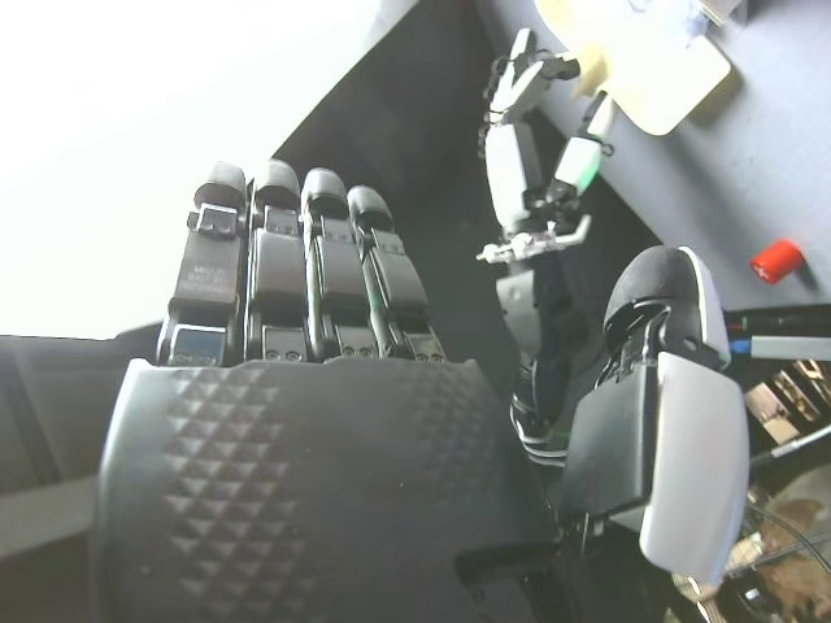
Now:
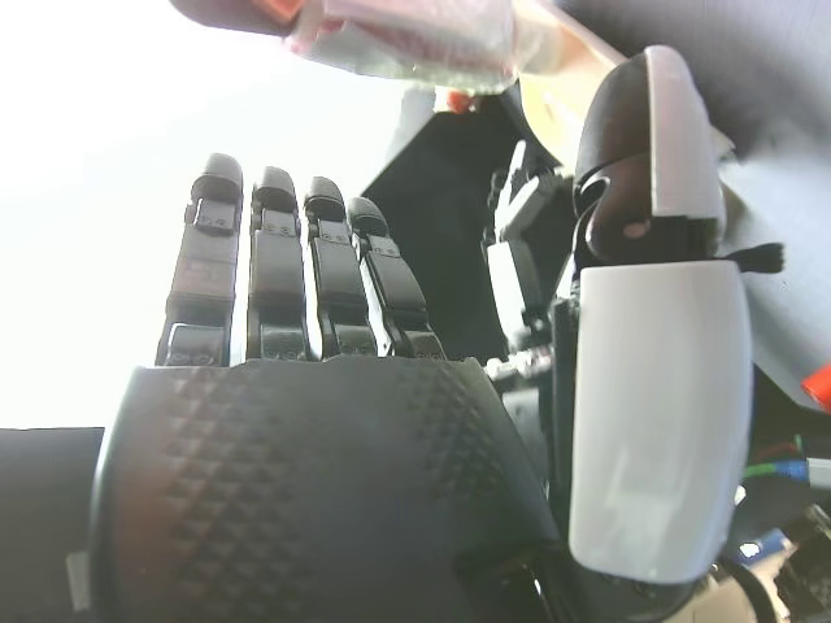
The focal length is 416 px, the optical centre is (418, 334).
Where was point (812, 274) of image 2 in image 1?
[787, 141]
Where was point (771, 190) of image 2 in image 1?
[771, 52]
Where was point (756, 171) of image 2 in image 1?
[760, 34]
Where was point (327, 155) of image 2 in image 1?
[302, 34]
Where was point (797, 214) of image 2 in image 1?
[790, 74]
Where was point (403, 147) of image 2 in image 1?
[380, 36]
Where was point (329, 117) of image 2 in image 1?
out of view
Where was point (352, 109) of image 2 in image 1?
out of view
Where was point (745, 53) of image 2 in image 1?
out of view
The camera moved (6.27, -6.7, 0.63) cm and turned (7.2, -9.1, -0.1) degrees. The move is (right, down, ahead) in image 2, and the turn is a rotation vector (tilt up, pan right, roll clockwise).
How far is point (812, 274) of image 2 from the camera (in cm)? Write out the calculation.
Same point in image 1: (787, 141)
Lens distortion: too large to triangulate
Depth ~ 24.1 cm
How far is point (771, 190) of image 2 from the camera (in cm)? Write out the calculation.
Same point in image 1: (771, 52)
Lens distortion: too large to triangulate
Depth ~ 21.3 cm
